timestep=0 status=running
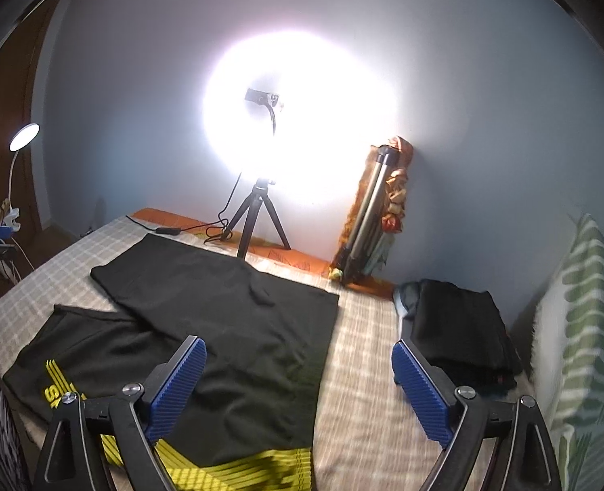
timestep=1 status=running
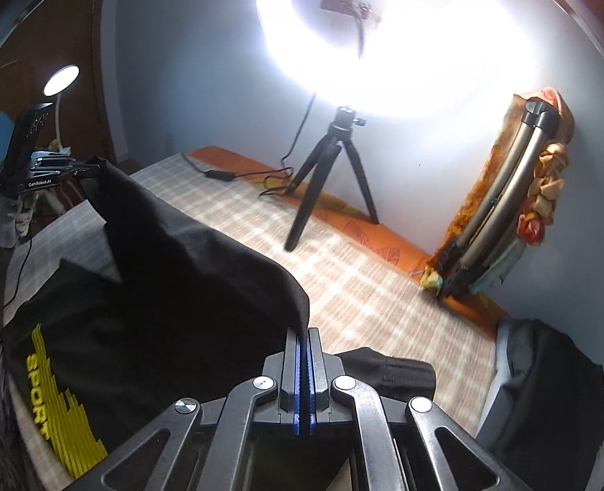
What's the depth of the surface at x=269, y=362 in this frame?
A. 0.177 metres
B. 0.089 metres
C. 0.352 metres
B
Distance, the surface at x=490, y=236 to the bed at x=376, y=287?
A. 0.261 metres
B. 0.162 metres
B
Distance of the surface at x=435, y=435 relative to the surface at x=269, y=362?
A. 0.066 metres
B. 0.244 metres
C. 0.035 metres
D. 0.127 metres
A
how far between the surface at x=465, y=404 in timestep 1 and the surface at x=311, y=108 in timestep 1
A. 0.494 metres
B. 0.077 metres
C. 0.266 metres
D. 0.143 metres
A
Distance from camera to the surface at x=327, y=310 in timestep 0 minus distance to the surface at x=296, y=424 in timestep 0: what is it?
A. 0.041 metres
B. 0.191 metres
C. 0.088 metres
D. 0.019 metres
B
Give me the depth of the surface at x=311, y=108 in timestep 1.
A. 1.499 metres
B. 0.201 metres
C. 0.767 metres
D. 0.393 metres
D
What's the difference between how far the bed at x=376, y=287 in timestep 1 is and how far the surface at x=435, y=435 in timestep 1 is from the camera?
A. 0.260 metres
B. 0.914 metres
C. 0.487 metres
A
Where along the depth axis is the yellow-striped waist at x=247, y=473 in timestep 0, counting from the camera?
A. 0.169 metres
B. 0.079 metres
A
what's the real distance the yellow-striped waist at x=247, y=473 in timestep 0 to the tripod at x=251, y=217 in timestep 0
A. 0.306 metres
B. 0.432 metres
B
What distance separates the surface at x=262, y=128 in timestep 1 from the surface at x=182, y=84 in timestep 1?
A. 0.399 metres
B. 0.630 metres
A
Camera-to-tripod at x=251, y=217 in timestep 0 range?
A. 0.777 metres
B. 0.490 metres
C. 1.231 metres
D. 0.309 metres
B
